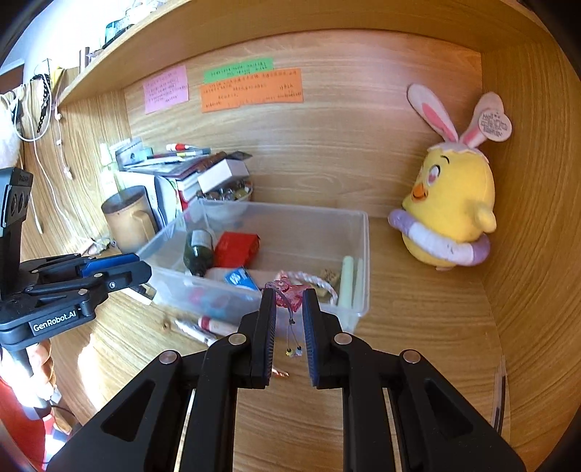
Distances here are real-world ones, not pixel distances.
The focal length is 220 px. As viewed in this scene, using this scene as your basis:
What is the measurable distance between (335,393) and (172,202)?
1.301 ft

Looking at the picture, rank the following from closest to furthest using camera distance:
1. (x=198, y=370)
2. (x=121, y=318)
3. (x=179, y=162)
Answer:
(x=198, y=370)
(x=121, y=318)
(x=179, y=162)

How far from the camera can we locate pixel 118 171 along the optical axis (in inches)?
13.13

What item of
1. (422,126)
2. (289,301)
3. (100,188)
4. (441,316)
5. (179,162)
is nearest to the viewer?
(289,301)

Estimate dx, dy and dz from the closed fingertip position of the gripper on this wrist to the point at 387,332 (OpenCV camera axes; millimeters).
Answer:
(110, 63, 84)

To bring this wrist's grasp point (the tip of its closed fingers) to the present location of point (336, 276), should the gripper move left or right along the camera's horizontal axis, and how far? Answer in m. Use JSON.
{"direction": "right", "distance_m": 0.062}

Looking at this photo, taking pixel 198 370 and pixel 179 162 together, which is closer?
pixel 198 370

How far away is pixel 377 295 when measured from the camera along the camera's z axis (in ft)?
0.844

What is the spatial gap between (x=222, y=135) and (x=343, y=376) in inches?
17.83

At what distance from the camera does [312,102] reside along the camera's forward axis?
12.78 inches

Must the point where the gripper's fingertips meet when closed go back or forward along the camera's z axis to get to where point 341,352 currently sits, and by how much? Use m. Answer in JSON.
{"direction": "back", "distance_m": 0.060}

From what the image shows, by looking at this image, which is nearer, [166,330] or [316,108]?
[166,330]

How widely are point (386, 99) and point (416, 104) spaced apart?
0.050 metres

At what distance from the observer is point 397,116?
0.292 metres

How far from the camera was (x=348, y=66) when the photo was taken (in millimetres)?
268

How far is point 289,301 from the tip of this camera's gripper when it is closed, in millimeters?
3

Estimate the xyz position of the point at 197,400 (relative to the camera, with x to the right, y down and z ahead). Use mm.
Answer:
(-23, 42, 45)

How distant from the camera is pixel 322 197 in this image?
420 millimetres

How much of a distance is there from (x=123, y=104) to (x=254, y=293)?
610 mm

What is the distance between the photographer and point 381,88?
10.75 inches

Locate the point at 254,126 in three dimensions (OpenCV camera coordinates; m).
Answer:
(-0.060, -0.215, 0.377)

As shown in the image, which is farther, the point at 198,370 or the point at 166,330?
the point at 166,330

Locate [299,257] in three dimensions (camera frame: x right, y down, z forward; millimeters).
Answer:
(18, 23, 326)

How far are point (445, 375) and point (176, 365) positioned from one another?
0.788 ft

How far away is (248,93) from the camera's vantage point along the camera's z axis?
1.117ft

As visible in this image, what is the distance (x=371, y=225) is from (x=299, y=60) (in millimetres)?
319

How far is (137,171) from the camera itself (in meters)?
0.333
